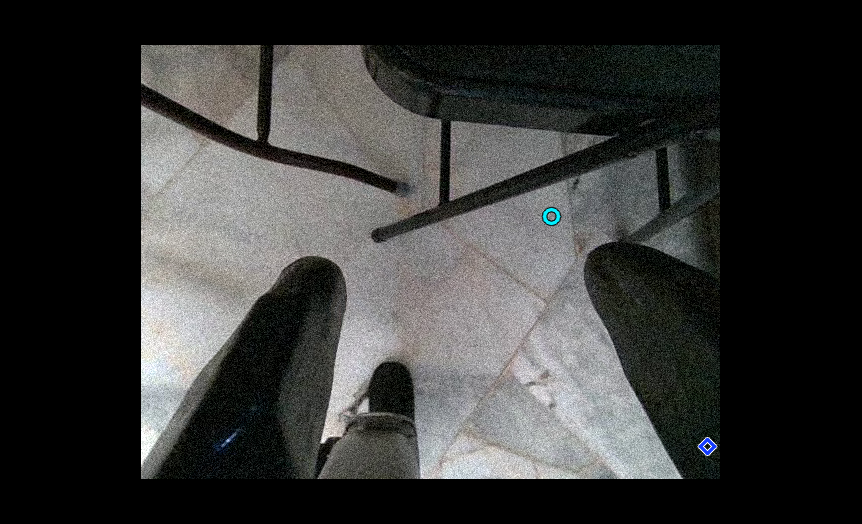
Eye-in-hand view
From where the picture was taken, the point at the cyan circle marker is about sixty-nine centimetres away.
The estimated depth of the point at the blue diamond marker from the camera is seven centimetres.
